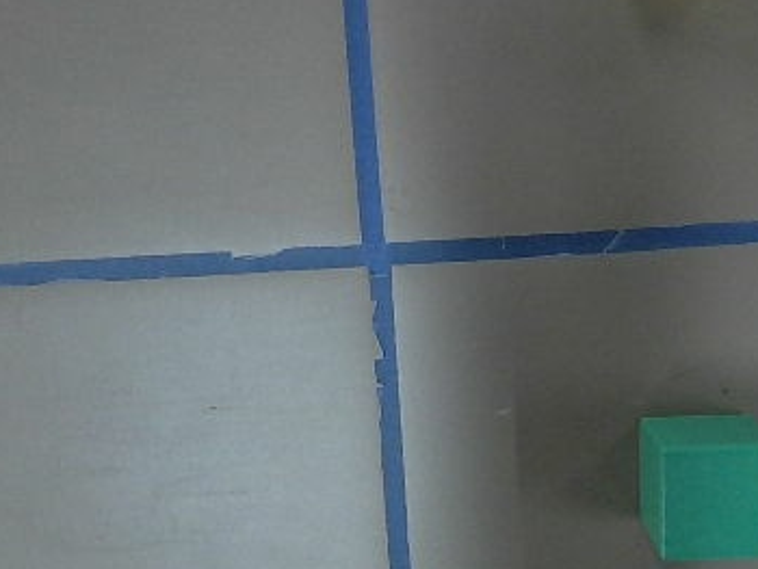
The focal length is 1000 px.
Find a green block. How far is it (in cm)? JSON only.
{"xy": [711, 487], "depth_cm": 40.8}
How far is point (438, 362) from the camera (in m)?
0.449
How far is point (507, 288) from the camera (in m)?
0.441
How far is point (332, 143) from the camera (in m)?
0.429
